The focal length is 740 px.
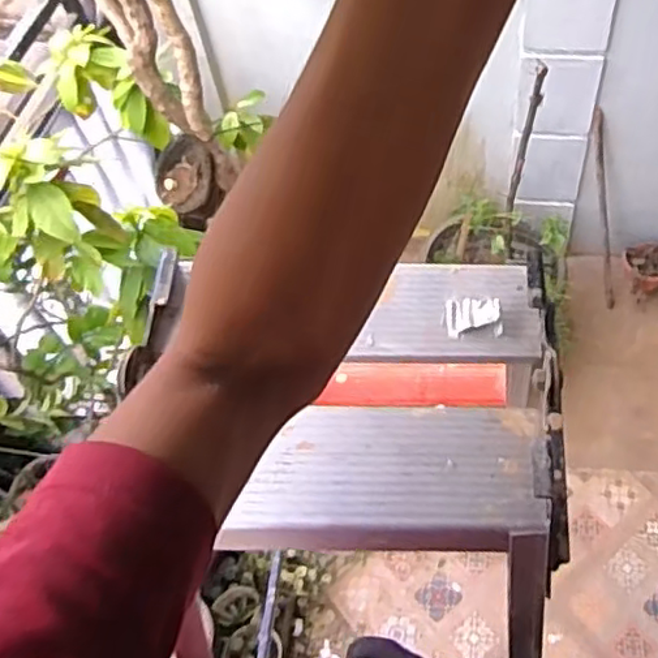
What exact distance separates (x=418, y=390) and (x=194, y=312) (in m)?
0.530

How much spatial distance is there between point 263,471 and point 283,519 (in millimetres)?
35

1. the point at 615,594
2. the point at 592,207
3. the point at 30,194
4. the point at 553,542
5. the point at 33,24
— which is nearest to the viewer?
the point at 553,542

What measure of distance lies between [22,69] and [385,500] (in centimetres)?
178.0

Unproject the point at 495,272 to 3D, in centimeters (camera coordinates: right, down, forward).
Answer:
(12.6, -4.1, 54.0)

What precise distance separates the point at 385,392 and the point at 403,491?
14.15 inches

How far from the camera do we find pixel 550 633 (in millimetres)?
2211

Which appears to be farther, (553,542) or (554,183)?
(554,183)

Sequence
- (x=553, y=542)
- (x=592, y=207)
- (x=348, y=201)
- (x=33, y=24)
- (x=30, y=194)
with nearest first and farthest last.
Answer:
(x=348, y=201) → (x=553, y=542) → (x=30, y=194) → (x=33, y=24) → (x=592, y=207)

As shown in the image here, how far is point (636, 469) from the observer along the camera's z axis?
2.449m

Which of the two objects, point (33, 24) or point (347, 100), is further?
point (33, 24)

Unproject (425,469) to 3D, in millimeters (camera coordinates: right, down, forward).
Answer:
(64, 89, 474)

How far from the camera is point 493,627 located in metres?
2.197

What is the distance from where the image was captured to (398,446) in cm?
48.7

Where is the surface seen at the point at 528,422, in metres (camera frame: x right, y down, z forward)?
(0.132, 0.062, 0.474)

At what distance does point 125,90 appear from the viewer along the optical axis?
1736 millimetres

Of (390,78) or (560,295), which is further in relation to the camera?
(560,295)

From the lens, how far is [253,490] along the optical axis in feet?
1.570

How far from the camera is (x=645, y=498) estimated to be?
239.8 cm

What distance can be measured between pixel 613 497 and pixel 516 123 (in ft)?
4.343

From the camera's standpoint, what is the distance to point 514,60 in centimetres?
225.2

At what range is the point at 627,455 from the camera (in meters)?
2.496

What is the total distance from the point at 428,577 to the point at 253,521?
2003 mm
